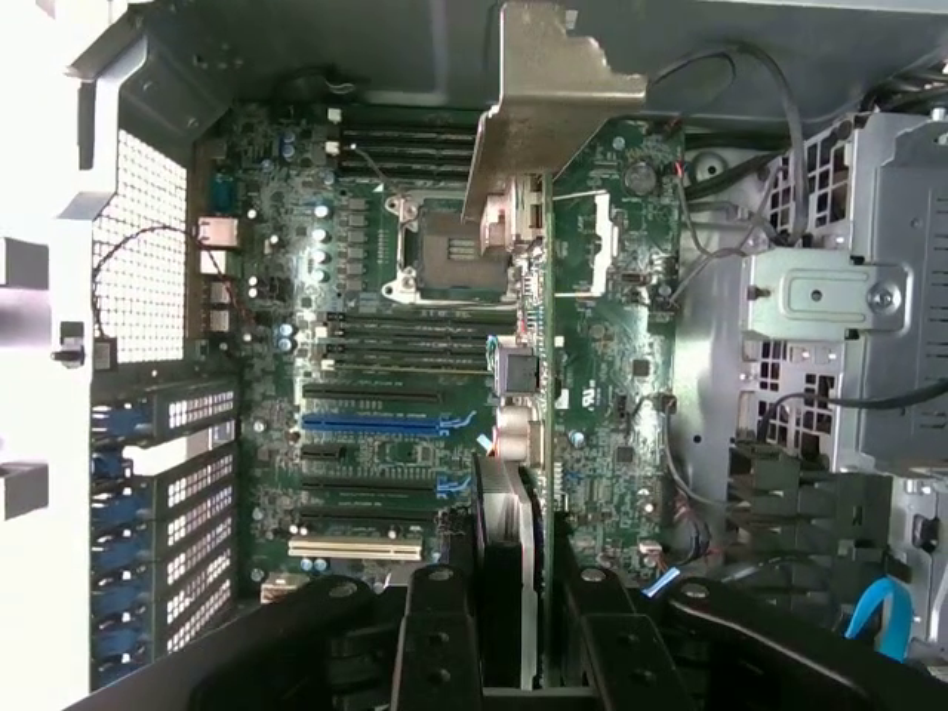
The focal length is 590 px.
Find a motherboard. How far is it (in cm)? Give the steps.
Location: (412, 341)
Edges: (221, 347), (669, 361)
Span in pixels = sqrt((669 - 221)^2 + (361 - 347)^2) = 448 px
Actual span: about 29.5 cm
Distance from the camera = focal length * actual span / span in pixels = 590 * 29.5 / 448 = 38.9 cm
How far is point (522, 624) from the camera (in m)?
0.117
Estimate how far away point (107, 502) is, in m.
0.264
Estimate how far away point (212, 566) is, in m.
0.350
